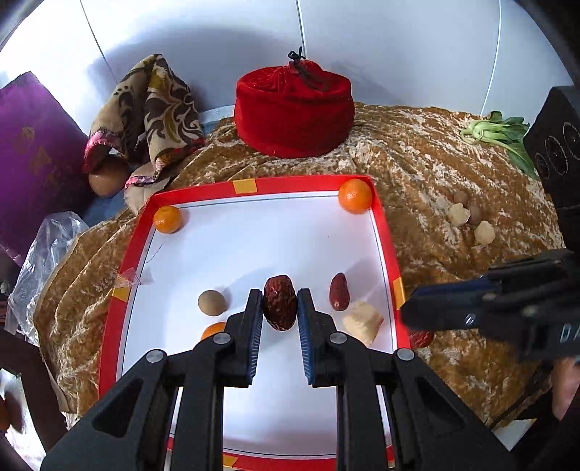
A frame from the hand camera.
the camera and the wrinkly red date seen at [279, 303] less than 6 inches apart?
Yes.

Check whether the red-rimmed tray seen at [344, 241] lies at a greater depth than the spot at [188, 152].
No.

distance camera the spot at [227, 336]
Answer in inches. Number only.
3.1

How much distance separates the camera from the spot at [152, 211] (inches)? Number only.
9.5

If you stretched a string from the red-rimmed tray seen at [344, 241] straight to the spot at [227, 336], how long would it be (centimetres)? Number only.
15.3

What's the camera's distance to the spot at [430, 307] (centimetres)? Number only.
8.4

